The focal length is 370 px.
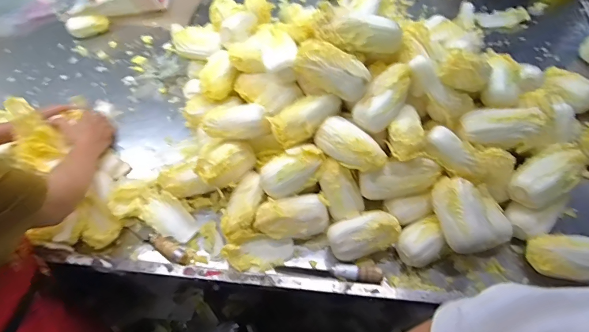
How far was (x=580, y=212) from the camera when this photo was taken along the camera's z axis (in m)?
0.753

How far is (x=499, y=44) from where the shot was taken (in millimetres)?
1060

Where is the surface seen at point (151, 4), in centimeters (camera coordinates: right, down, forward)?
(-43.8, -49.2, 113.3)

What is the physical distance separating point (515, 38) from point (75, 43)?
1.292 m

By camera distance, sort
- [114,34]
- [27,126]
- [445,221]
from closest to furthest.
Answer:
[445,221]
[27,126]
[114,34]

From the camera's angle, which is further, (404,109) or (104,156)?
(104,156)

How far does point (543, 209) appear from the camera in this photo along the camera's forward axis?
68.1cm

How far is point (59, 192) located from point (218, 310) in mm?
766

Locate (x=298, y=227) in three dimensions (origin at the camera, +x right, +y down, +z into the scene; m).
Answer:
(0.007, 0.117, 0.700)

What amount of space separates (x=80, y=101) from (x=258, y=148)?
0.504 metres

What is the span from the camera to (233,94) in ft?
2.798

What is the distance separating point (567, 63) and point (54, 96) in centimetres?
139.2

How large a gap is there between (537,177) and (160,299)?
1087mm

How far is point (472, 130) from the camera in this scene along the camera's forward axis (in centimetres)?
70.3

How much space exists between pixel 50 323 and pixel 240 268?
362mm

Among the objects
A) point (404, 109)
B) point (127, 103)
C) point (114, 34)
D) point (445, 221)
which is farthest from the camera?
point (114, 34)

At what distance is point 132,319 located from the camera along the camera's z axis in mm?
1124

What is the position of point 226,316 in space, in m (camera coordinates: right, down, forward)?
(-0.227, 0.497, 1.214)

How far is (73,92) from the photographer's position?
99.4cm

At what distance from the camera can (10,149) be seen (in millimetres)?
780

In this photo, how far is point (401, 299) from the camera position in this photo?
64.3 cm

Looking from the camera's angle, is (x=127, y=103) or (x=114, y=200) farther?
(x=127, y=103)

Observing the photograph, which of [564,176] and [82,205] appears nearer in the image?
[564,176]
